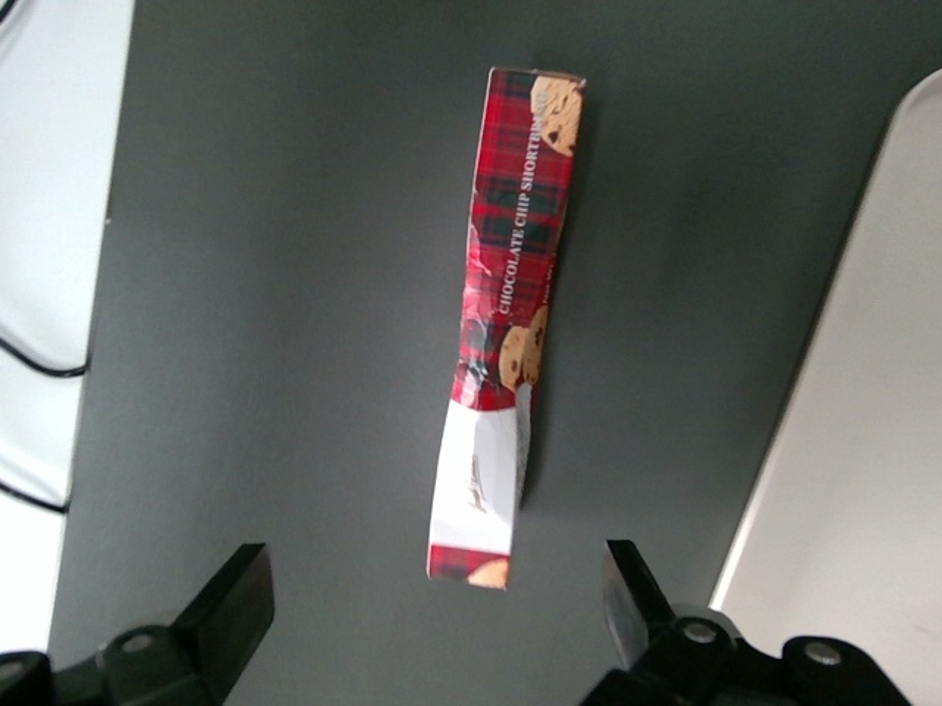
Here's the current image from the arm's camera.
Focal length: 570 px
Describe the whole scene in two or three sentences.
A long, narrow chocolate chip shortbread box with a red tartan pattern and a white section lies on a dark grey surface. Two black gripper fingers reach in from the bottom corners. A pale, round-cornered object is on the right, and black cables cross a white area on the left.

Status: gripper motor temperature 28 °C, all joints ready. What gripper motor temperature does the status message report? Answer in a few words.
28 °C

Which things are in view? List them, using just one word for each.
box, gripper, cables, surface

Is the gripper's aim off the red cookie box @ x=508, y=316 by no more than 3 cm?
No.

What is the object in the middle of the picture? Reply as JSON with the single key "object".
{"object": "chocolate chip shortbread box"}

